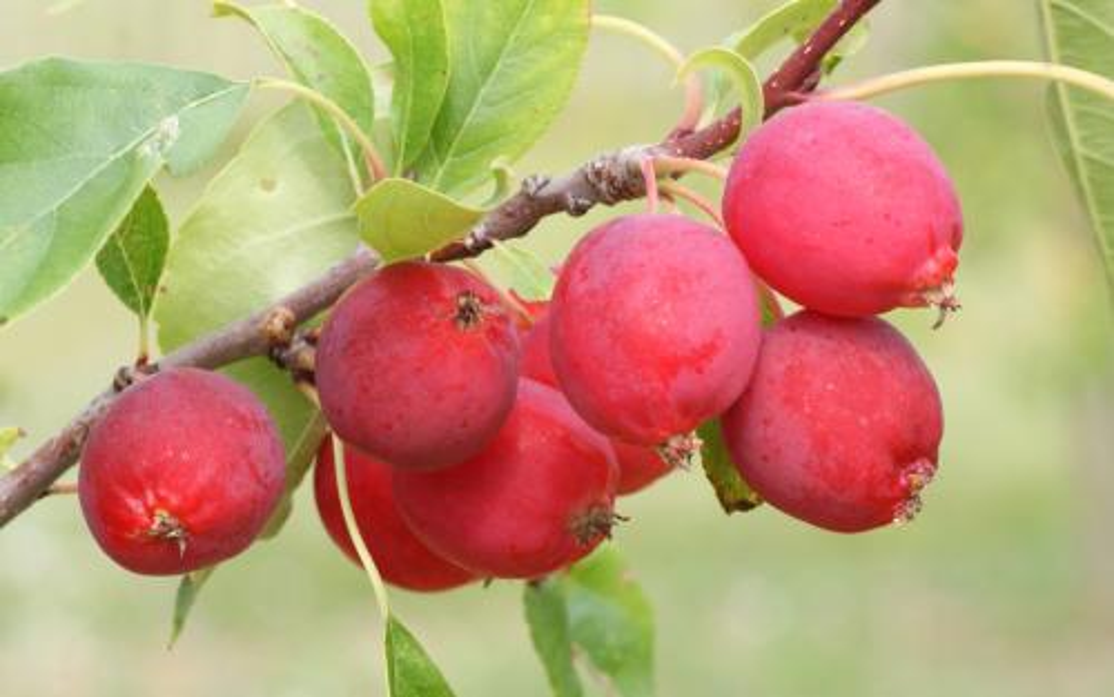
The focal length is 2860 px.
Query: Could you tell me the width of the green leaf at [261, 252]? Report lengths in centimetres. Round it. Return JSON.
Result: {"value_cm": 3}
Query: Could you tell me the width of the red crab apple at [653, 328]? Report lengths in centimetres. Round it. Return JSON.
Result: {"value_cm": 3}
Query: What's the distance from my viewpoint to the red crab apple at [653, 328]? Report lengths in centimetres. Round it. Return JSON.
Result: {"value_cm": 38}
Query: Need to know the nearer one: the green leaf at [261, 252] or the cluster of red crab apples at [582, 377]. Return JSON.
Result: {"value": "cluster of red crab apples"}
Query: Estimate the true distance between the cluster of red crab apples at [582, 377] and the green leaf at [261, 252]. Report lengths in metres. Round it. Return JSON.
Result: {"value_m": 0.10}
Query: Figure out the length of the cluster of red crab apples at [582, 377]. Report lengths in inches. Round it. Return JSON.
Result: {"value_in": 5}
